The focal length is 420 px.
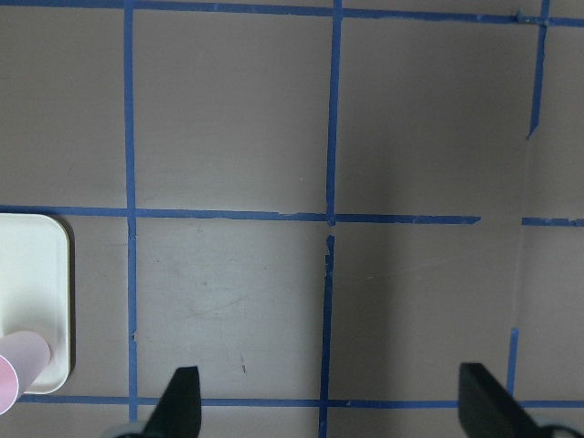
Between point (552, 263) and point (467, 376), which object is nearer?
point (467, 376)

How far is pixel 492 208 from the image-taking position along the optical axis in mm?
524

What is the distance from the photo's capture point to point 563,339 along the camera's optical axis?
0.544 meters

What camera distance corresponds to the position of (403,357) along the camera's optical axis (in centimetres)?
54.0

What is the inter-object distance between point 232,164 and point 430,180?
0.241 metres

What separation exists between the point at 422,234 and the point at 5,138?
0.515 meters

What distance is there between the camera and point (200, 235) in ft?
1.702

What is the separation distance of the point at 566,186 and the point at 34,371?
0.669 meters

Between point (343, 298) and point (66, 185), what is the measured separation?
0.363m

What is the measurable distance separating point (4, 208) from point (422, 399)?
0.572m

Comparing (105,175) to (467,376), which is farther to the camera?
(105,175)

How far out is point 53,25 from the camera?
489mm

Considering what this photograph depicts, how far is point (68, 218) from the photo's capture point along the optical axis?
0.513 meters

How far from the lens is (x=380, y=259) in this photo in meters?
0.527

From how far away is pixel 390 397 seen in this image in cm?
54.5

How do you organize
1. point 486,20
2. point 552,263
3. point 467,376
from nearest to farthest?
point 467,376 < point 486,20 < point 552,263

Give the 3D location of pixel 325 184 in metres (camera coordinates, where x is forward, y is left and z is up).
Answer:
(0.516, -0.041, 0.042)

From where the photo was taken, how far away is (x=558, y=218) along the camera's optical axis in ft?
1.730

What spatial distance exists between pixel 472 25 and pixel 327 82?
18.5cm

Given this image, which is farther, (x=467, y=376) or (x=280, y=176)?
(x=280, y=176)

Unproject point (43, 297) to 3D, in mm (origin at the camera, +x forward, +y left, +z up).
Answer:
(518, 304, -96)

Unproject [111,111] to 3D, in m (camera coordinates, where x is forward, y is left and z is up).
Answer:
(0.501, 0.212, 0.127)

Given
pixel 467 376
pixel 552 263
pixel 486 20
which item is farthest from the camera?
pixel 552 263
